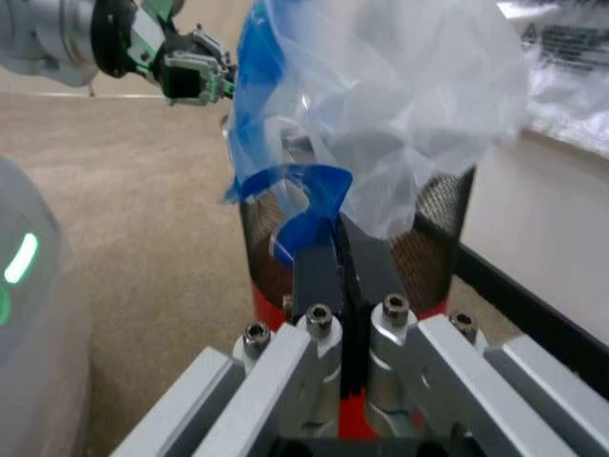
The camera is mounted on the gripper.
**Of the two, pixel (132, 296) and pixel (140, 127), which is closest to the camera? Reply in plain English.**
Pixel (132, 296) is nearer.

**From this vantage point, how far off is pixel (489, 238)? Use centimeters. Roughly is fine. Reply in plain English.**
Roughly 58 cm.

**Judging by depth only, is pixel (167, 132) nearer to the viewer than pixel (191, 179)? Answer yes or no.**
No.

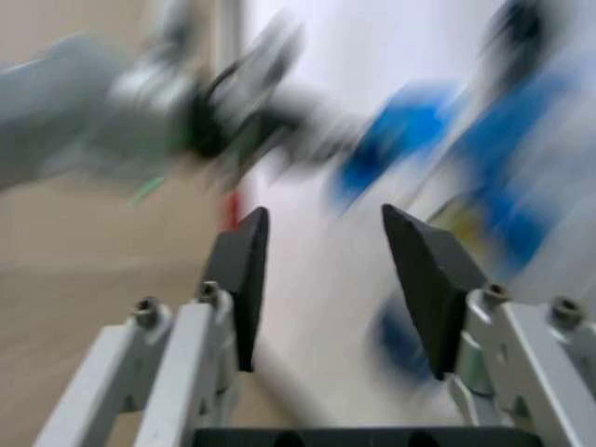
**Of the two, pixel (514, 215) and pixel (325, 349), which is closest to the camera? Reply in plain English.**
Pixel (514, 215) is nearer.

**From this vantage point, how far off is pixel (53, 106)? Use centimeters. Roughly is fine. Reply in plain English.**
Roughly 25 cm.

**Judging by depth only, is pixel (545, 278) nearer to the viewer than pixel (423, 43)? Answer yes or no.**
Yes.

